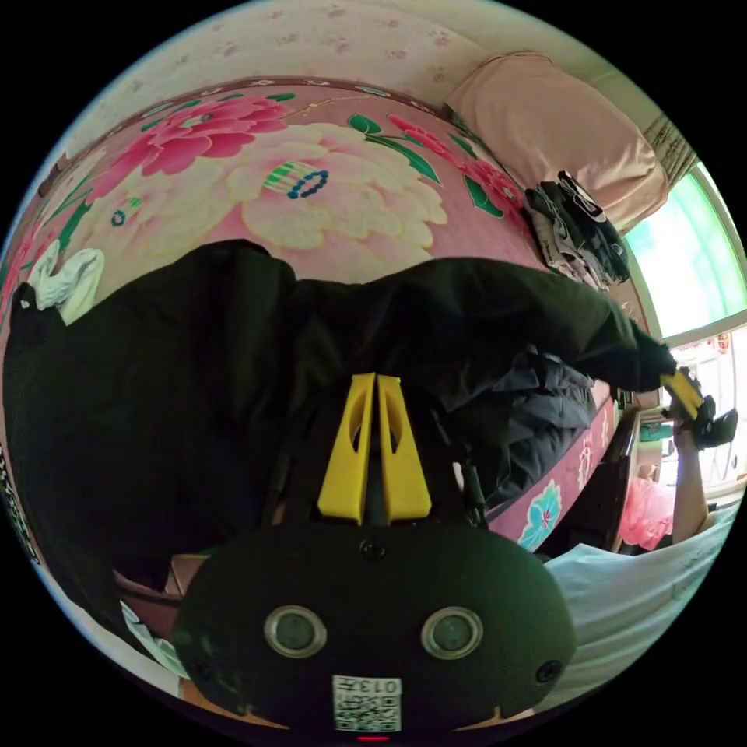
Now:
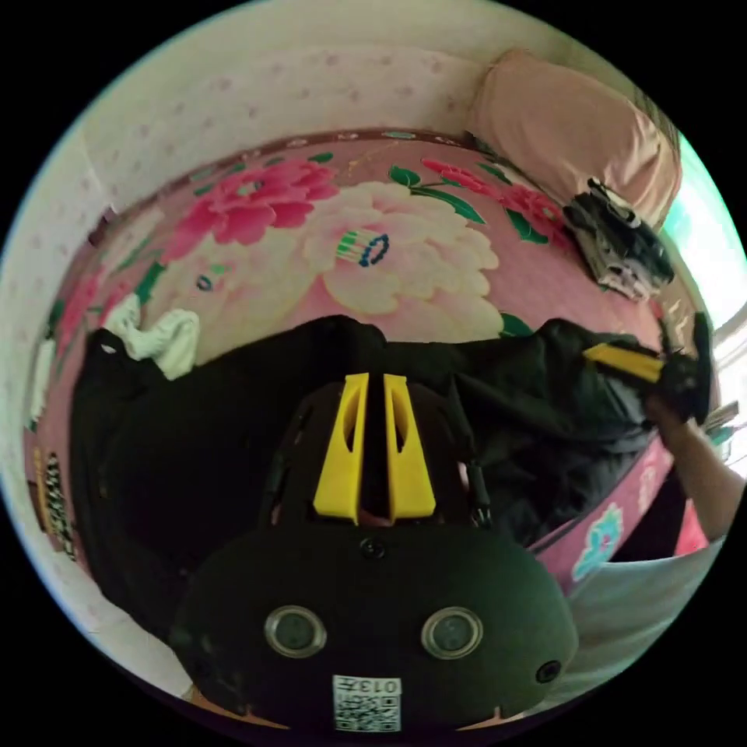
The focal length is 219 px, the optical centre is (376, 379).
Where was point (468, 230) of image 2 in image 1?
[419, 183]
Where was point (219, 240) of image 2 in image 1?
[145, 172]
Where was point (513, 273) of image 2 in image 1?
[460, 233]
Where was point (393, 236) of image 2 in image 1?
[333, 173]
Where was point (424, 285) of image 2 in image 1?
[358, 224]
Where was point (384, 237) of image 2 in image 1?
[323, 173]
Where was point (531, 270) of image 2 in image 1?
[479, 235]
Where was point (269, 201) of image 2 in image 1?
[210, 132]
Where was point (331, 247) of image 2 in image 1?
[261, 176]
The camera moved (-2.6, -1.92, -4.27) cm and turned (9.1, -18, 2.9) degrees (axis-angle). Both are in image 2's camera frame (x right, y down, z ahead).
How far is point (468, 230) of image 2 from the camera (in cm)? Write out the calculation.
Match in image 1: (419, 183)
Lens distortion: too large to triangulate
Depth ≈ 40.2 cm
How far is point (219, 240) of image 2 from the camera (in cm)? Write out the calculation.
Match in image 1: (145, 172)
Lens distortion: too large to triangulate
Depth ≈ 36.8 cm
